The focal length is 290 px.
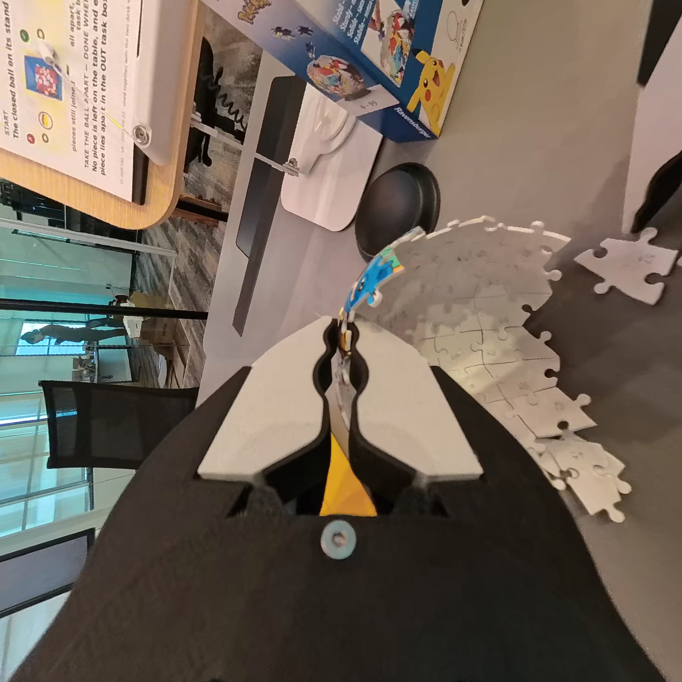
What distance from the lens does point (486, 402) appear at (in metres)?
0.181

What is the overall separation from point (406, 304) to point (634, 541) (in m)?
0.168

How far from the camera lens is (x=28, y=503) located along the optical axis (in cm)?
391.9

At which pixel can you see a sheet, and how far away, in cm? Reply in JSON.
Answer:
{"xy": [74, 92], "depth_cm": 20.9}

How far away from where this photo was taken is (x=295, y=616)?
4.1 centimetres

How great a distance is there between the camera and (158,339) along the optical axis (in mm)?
3681

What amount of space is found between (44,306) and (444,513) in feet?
6.104

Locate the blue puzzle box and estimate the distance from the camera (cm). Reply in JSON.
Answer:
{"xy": [387, 55], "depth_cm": 17.3}

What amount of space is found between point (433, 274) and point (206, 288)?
298.7 centimetres

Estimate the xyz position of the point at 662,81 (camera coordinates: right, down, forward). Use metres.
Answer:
(0.107, -0.087, 0.096)

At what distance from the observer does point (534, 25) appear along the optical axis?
17.7 cm

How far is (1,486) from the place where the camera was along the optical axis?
397.2 cm

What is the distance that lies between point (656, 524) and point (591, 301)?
0.371ft

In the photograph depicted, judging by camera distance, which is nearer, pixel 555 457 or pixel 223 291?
pixel 555 457

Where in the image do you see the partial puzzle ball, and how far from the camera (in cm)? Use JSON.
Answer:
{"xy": [480, 313], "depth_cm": 18.5}

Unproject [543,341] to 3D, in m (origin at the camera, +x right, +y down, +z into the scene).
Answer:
(0.119, 0.000, 0.168)

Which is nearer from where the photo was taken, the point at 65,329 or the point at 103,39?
the point at 103,39

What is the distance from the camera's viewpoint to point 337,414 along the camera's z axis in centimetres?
31.3

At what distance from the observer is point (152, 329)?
141.54 inches
